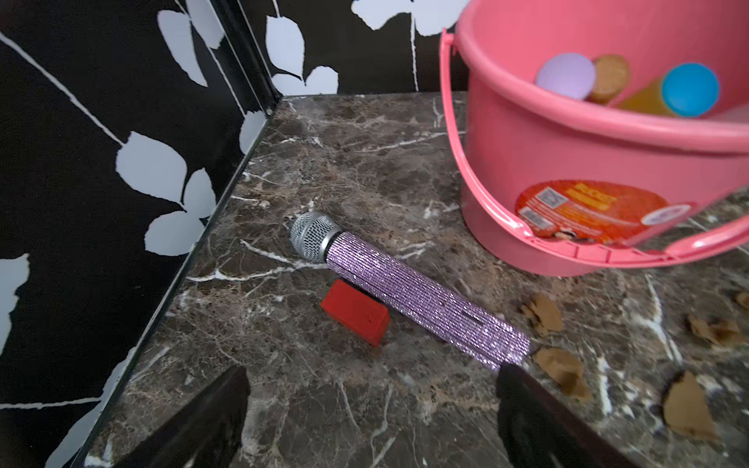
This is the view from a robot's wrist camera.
Teleop check — nudging the hand 5 cm forward, would it still be short of the red block? Answer yes or no. -> Yes
How far are the pincers' tips from the pink bucket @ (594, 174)? -> 15.3 cm
The glittery microphone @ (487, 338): left or right of the hand? -> Right
Determine whether the red block is positioned to the right of the gripper in the frame. Answer yes or no. -> No
Robot, how far forward along the tool axis is the glittery microphone from your fingertips? -> 8.1 cm
